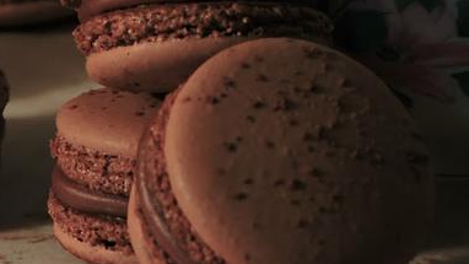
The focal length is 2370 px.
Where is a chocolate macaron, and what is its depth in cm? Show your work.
Position in the image: (278, 182)
Endpoints: (130, 236), (418, 133)
Span in pixels = √((418 − 130)² + (236 − 133)²) = 306 px
True span ≈ 4.8 cm
Depth = focal length × true span ÷ span in pixels = 2370 × 4.8 ÷ 306 = 37.2 cm
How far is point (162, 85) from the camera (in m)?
0.405
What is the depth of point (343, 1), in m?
0.426
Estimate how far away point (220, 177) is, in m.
0.369
